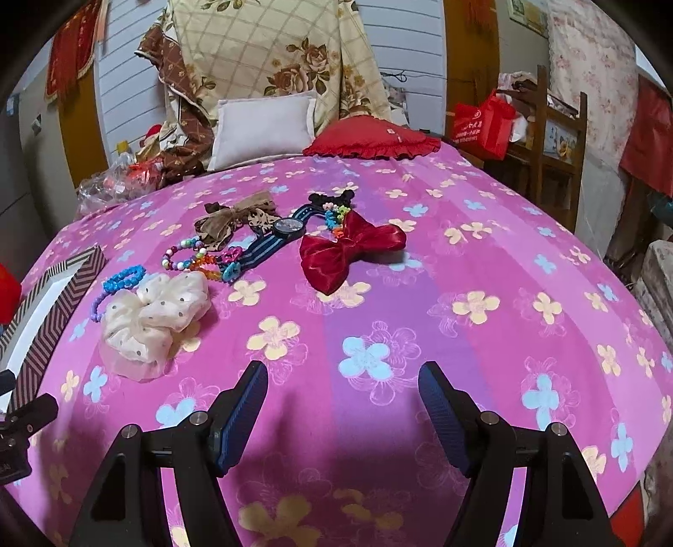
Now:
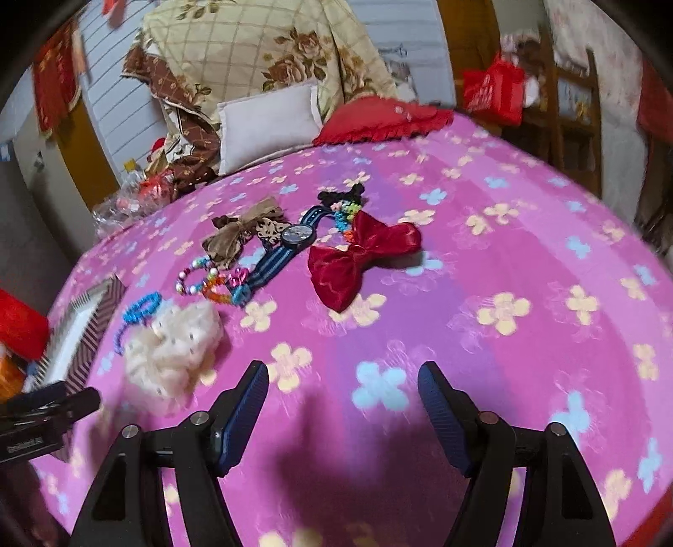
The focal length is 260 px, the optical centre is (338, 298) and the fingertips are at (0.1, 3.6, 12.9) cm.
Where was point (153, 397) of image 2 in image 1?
[130, 361]
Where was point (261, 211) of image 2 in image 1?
[255, 202]
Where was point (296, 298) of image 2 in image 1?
[285, 281]
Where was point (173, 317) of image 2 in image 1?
[162, 285]
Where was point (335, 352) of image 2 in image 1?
[322, 328]
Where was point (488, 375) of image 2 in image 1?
[463, 355]
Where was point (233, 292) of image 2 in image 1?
[224, 268]
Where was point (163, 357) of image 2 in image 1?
[151, 316]
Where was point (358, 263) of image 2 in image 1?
[346, 254]
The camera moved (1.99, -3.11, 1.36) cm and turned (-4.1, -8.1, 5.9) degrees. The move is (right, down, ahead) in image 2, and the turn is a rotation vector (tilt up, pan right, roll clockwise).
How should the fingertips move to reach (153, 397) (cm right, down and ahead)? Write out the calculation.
Match in image 1: (130, 361)
Lens distortion: too large to triangulate
Estimated depth ≈ 17.3 cm
Right of the camera ≈ -16.4 cm
Down from the camera ≈ 8.7 cm
From the fingertips = (right, down, depth) - fingertips = (-16.4, 8.7, 17.3) - (0.1, 3.6, 12.9) = (-16.5, 5.1, 4.4) cm
Would the fingertips close on that exact spot? no
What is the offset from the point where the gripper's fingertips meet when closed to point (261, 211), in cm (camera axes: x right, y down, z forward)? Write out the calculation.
Match in image 1: (255, 202)
Lens distortion: too large to triangulate
Estimated depth ≈ 31.6 cm
Right of the camera ≈ -10.1 cm
Down from the camera ≈ -11.4 cm
From the fingertips = (right, down, depth) - fingertips = (-10.1, -11.4, 31.6) - (0.1, 3.6, 12.9) = (-10.2, -15.0, 18.7) cm
Would the fingertips close on that exact spot? no
